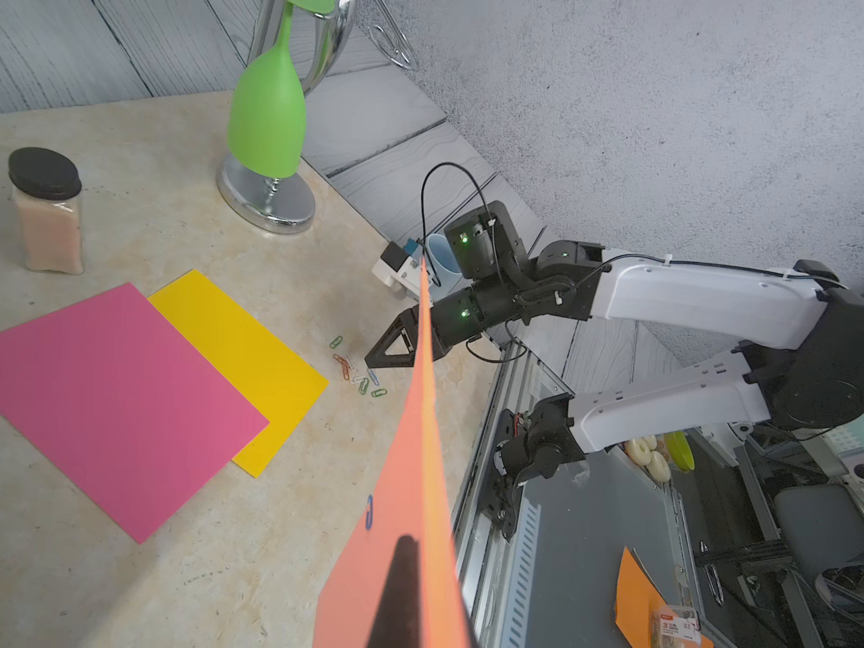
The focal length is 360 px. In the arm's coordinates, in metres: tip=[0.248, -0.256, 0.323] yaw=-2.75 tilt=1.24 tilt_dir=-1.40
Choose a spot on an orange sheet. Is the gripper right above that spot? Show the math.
Orange sheet: pixel (442, 619)
Going straight down, the gripper lands at: (204, 633)
Gap right in the image ≈ -0.013 m (measured parallel to the ground, though from here the point appears right of the landing spot)
Gap up in the image ≈ -0.016 m (measured parallel to the ground, though from here the point appears above the landing spot)
Image right, in the arm's axes = (cos(yaw), sin(yaw)) = (cos(-2.75), sin(-2.75)) = (-0.924, -0.382)
Image up, in the arm's axes = (-sin(yaw), cos(yaw)) = (0.382, -0.924)
Move = gap right * image right + gap up * image up = -0.013 * (-0.924, -0.382) + (-0.016) * (0.382, -0.924) = (0.006, 0.020) m
Goal = tip + move = (0.248, -0.256) + (0.006, 0.020) = (0.254, -0.236) m
Length of the move = sqrt(0.006^2 + 0.020^2) = 0.021 m
Lined up (within 0.02 m)? 0.021 >= 0.02, so no
